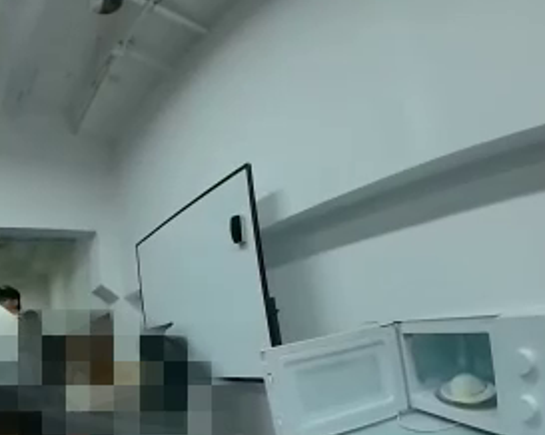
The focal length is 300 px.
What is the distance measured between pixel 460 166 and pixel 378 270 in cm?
50.4

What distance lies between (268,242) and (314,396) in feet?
3.302

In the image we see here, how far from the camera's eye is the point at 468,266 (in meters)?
0.899

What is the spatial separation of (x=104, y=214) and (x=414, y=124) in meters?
2.891

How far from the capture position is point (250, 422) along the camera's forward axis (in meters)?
1.516

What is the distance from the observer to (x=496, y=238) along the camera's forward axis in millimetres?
850

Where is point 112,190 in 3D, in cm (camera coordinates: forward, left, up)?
(305.3, 163.1, 32.0)

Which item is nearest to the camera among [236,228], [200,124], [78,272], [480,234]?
[480,234]

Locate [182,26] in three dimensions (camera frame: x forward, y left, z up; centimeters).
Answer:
(222.0, 69.8, 145.8)

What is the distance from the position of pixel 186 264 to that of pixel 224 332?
45.0 centimetres

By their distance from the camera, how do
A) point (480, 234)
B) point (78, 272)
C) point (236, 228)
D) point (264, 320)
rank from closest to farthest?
1. point (480, 234)
2. point (264, 320)
3. point (236, 228)
4. point (78, 272)

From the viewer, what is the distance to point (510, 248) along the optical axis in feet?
2.660

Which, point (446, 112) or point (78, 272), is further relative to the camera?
point (78, 272)

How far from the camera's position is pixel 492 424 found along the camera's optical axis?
392 mm

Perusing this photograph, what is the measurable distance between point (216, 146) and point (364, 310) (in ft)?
4.026

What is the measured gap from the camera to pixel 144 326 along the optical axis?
6.225 feet

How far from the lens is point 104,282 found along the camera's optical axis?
2661 millimetres

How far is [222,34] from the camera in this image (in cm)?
200.9

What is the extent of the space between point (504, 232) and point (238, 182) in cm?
105.5

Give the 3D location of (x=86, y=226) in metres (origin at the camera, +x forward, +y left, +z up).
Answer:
(2.766, 1.775, -0.022)

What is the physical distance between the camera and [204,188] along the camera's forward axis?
1809 millimetres

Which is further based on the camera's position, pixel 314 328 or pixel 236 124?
pixel 236 124

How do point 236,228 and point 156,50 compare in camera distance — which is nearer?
point 236,228
